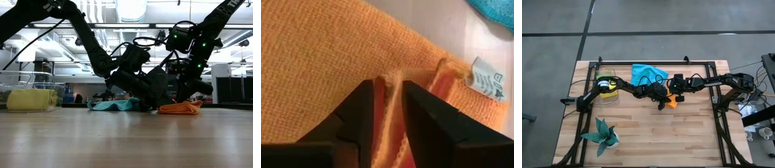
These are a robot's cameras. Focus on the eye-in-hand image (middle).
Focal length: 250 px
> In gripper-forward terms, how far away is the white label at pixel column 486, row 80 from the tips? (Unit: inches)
It's 1.0 in.
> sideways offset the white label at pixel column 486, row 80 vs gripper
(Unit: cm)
Something like 5.3 cm to the right.
